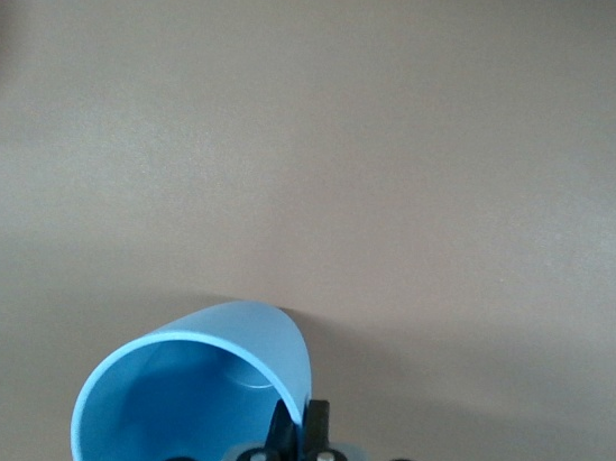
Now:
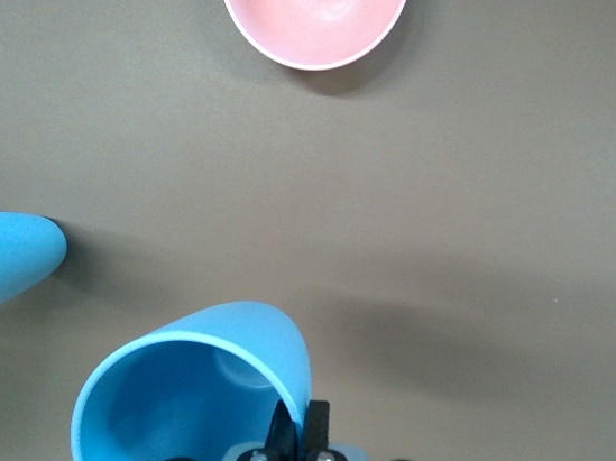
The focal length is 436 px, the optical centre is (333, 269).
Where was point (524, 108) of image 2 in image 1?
[153, 145]
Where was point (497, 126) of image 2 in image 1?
[118, 169]
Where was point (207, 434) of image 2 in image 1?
moved
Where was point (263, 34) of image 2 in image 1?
out of view
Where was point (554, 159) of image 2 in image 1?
[203, 217]
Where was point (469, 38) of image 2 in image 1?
[68, 49]
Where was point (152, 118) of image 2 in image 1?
out of view
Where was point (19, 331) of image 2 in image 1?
out of view
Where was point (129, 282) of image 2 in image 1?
out of view
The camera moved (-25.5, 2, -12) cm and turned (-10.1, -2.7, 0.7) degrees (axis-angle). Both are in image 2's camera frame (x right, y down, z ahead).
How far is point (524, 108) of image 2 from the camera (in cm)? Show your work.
Match in image 1: (153, 145)
Lens distortion: small
Corrected for the turn = (153, 145) rotated by (10.1, 2.7, -0.7) degrees = (163, 62)
Shift in x = 163 - 524 = -361 px
Pixels from centre = 163 - 333 = -170 px
Depth = (focal length × move right - pixels from centre × move ahead) / shift = (436 × (-25.5) - (-170) × (-12)) / (-361) = (-11118 - 2040) / (-361) = -13158 / (-361) = 36.4 cm
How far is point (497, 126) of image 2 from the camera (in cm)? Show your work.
Match in image 1: (118, 169)
Lens distortion: small
Corrected for the turn = (118, 169) rotated by (10.1, 2.7, -0.7) degrees = (130, 90)
Shift in x = 130 - 497 = -367 px
Pixels from centre = 130 - 333 = -203 px
Depth = (focal length × move right - pixels from centre × move ahead) / shift = (436 × (-25.5) - (-203) × (-12)) / (-367) = (-11118 - 2436) / (-367) = -13554 / (-367) = 36.9 cm
